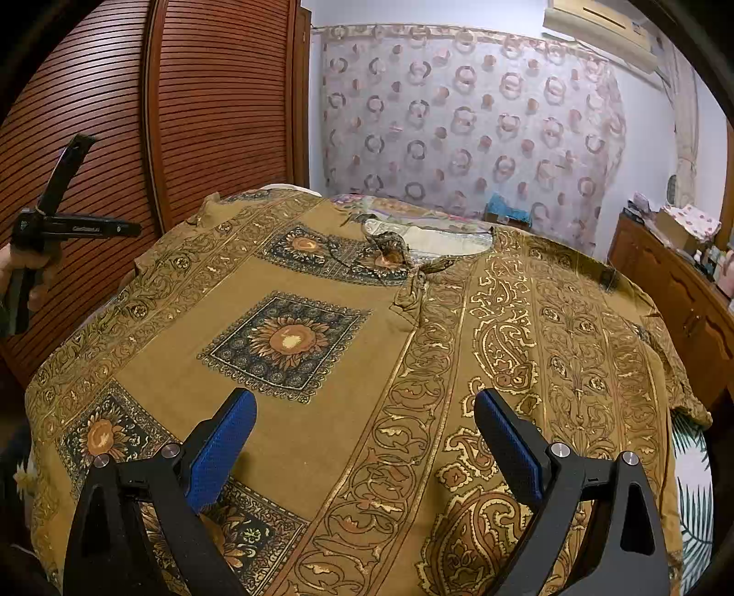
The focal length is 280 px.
the shirt located at (349, 349) camera distance = 248mm
pixel (239, 217) camera distance = 383mm
pixel (453, 218) camera distance = 1322mm
pixel (204, 463) camera distance = 66mm
pixel (308, 312) camera distance = 285mm
pixel (319, 456) camera distance = 167mm
distance pixel (288, 543) to the shirt located at (349, 349) = 167mm
